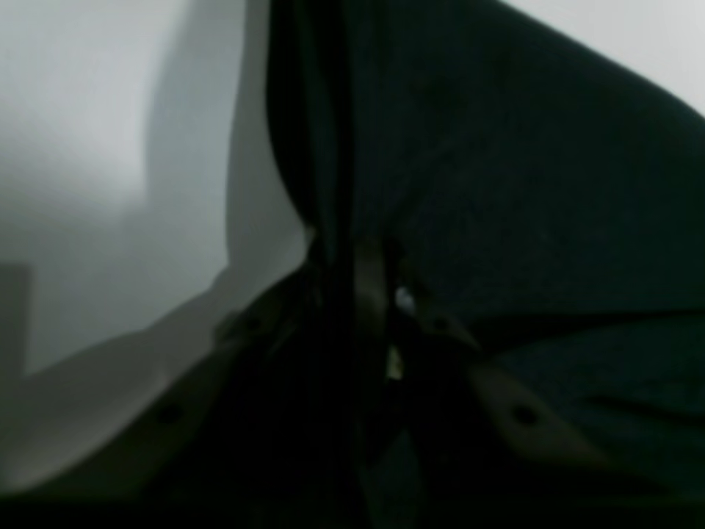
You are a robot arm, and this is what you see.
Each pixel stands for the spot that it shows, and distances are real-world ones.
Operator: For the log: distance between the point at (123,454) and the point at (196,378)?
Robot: 1.7cm.
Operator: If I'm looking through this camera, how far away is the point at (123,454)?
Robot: 5.3cm.
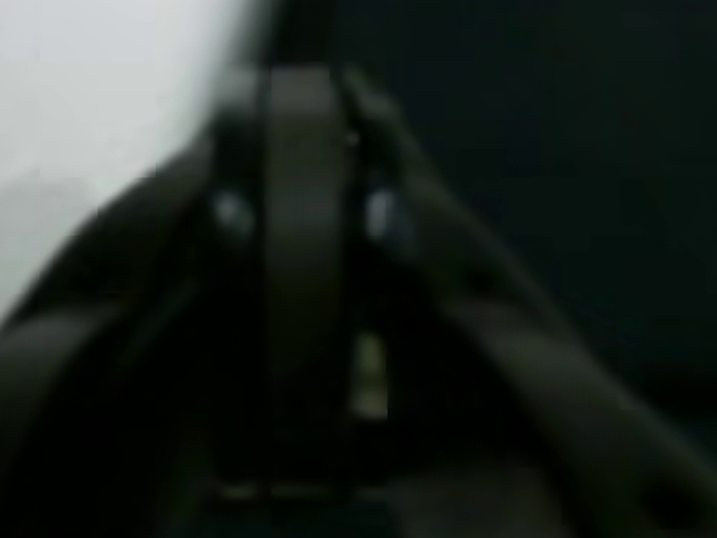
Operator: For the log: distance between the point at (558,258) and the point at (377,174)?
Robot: 12.1cm.
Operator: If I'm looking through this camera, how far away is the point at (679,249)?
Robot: 21.8cm.
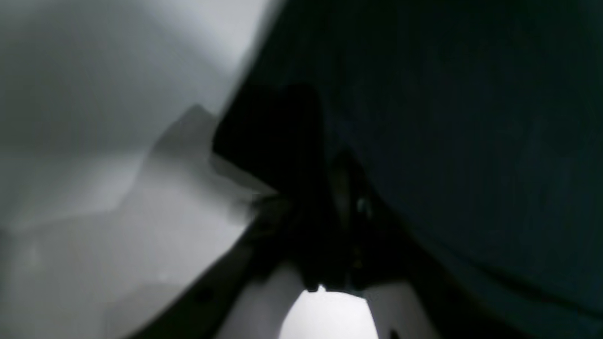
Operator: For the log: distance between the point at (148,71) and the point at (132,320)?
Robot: 10.3cm.
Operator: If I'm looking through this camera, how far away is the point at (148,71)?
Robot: 13.3cm.
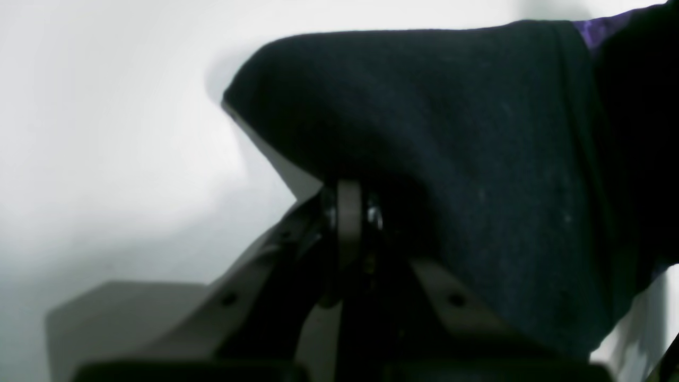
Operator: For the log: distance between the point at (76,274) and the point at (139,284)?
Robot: 1.8cm.
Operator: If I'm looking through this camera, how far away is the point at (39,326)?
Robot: 8.8cm.
